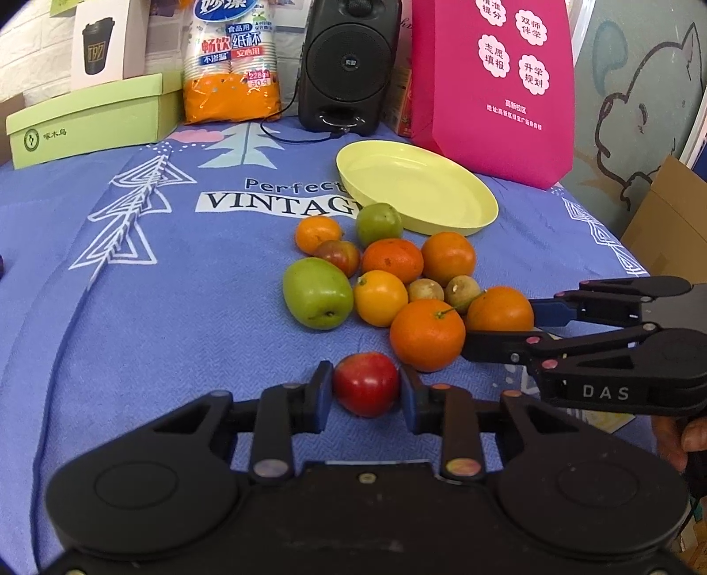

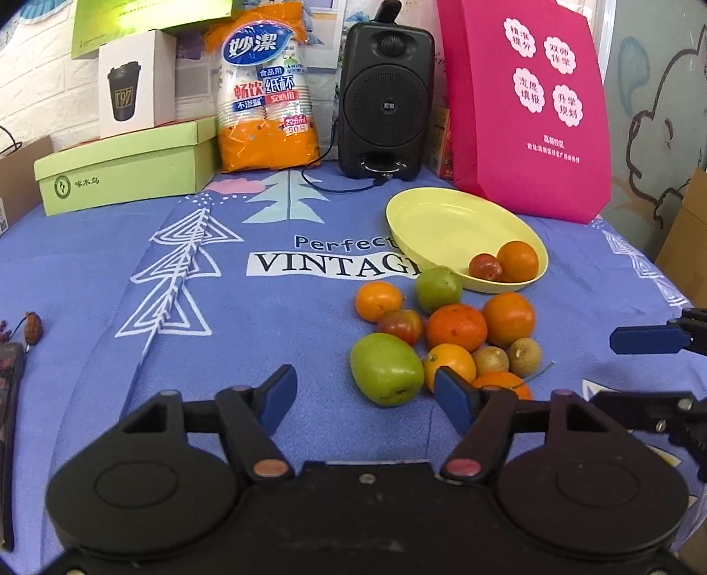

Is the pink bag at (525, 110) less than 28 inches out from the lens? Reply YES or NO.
YES
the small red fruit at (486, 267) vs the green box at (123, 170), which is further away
The green box
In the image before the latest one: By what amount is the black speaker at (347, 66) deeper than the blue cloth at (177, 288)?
~7.2 inches
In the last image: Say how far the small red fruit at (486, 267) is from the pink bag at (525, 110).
~11.2 inches
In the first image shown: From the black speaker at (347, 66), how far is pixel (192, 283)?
~14.2 inches
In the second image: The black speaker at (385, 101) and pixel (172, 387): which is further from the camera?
The black speaker at (385, 101)
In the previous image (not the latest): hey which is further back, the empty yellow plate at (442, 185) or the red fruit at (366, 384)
The empty yellow plate
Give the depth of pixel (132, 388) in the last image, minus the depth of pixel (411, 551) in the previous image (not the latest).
4.7 inches
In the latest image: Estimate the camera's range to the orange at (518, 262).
~11.1 inches
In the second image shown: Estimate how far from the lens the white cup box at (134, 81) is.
~11.6 inches
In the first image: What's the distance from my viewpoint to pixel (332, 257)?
~8.6 inches
